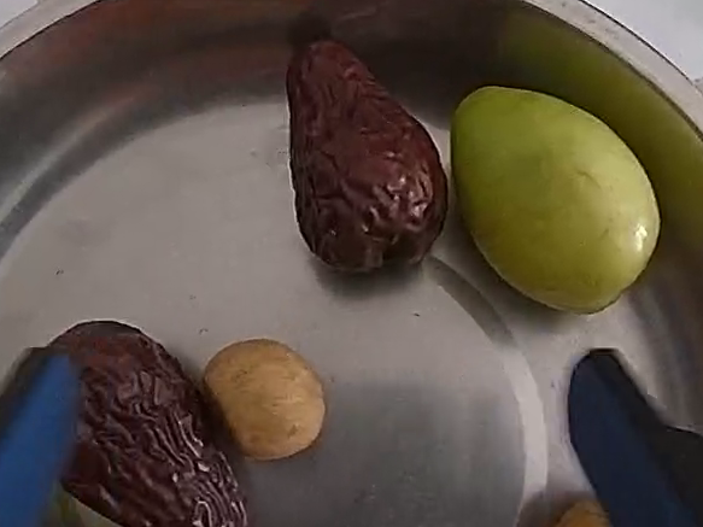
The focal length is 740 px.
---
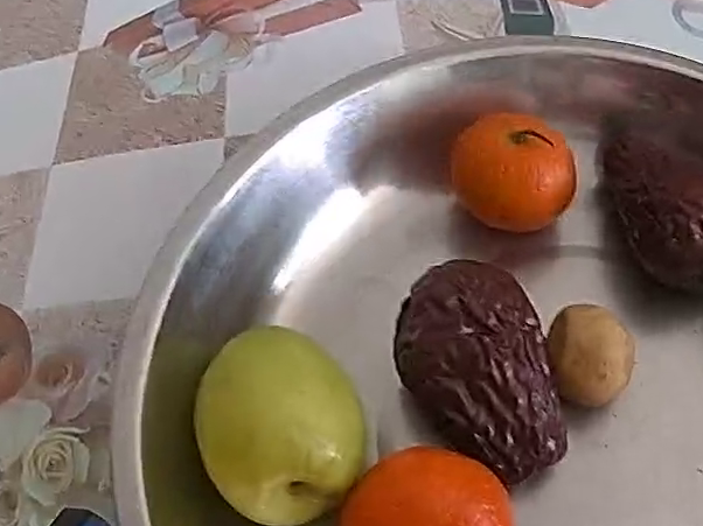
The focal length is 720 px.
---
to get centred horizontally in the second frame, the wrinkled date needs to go left.
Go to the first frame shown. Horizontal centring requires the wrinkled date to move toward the right.
